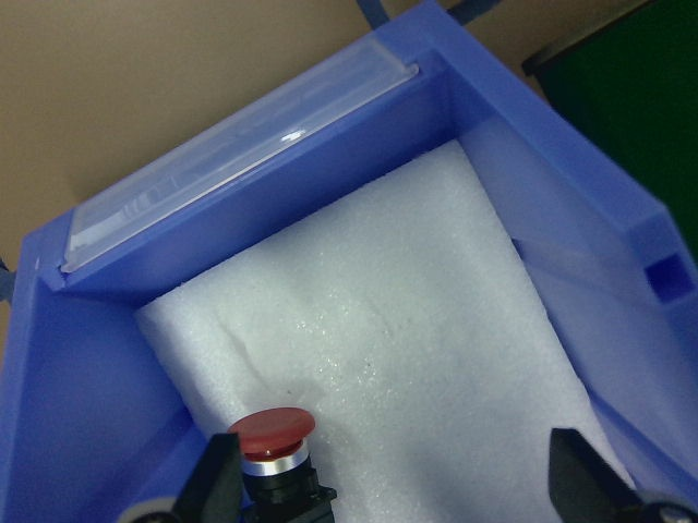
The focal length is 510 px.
| lateral gap from the gripper to the red button | left: 4.4 cm |
| the red button forward separation from fingertips along the tool axis | 4.0 cm |
